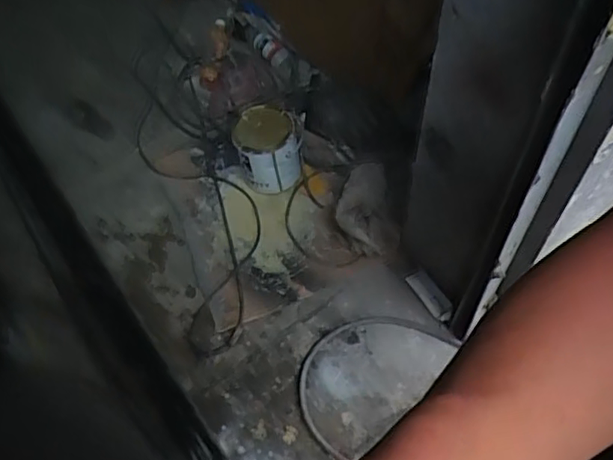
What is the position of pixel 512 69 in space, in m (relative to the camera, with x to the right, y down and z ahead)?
(0.272, -0.213, 0.806)

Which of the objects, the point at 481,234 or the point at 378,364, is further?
the point at 378,364

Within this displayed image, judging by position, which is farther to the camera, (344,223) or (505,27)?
(344,223)

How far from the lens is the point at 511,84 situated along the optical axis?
803mm

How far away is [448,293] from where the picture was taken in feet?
4.617

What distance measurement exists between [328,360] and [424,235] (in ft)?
1.095

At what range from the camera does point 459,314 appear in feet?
4.007

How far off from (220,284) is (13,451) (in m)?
0.736

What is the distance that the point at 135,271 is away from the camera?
136.1 centimetres

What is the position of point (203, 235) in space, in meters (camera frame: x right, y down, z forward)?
(-0.246, 0.013, 1.426)

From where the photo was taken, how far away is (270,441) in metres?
1.192

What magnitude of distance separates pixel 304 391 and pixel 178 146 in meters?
0.713

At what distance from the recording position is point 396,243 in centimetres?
133.8

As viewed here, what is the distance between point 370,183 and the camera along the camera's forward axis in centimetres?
141.3

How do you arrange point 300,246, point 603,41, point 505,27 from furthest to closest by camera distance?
point 300,246 → point 505,27 → point 603,41

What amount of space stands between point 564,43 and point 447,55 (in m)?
0.233

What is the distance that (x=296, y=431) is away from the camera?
1197 mm

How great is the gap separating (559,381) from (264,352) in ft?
3.410

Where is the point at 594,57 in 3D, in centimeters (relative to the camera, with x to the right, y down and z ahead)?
(30.4, -18.3, 64.8)

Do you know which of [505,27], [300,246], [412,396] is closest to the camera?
[505,27]

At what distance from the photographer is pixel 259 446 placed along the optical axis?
1189mm

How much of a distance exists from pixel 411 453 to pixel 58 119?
1.519 meters

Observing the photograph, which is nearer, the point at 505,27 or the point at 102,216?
the point at 505,27
